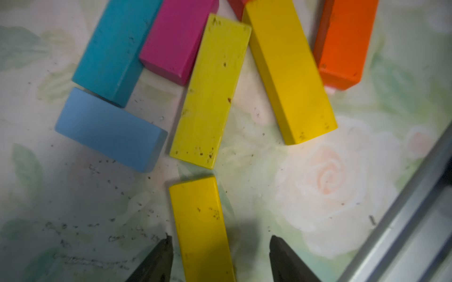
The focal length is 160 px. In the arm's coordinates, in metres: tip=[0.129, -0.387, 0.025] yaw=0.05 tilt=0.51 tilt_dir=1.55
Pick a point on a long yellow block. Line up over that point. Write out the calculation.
Long yellow block: at (195, 198)
Where the gripper would land: (222, 235)
Gap right in the image ≈ -0.016 m
Gap up in the image ≈ 0.022 m
Image right, in the arm's axes = (cos(yaw), sin(yaw)) = (cos(0.05), sin(0.05)) = (0.999, 0.050)
Image up, in the arm's axes = (-sin(yaw), cos(yaw)) = (-0.050, 0.999)
Move = gap right · image right + gap up · image up = -0.016 · (0.999, 0.050) + 0.022 · (-0.050, 0.999) = (-0.017, 0.021) m
Target = tip + move = (0.129, -0.387) + (-0.017, 0.021) = (0.112, -0.366) m
Distance to move = √((-0.017)² + 0.021²) = 0.027 m
Lined up already (within 0.02 m)? 0.027 ≥ 0.02, so no
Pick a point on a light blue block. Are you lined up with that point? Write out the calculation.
Light blue block: at (93, 122)
Where the gripper would land: (222, 235)
Gap right in the image ≈ -0.077 m
Gap up in the image ≈ 0.065 m
Image right, in the arm's axes = (cos(yaw), sin(yaw)) = (cos(0.05), sin(0.05)) = (0.999, 0.050)
Image up, in the arm's axes = (-sin(yaw), cos(yaw)) = (-0.050, 0.999)
Move = gap right · image right + gap up · image up = -0.077 · (0.999, 0.050) + 0.065 · (-0.050, 0.999) = (-0.080, 0.061) m
Target = tip + move = (0.129, -0.387) + (-0.080, 0.061) = (0.049, -0.326) m
Distance to move = √((-0.080)² + 0.061²) = 0.101 m
Lined up (within 0.02 m)? 0.101 ≥ 0.02, so no
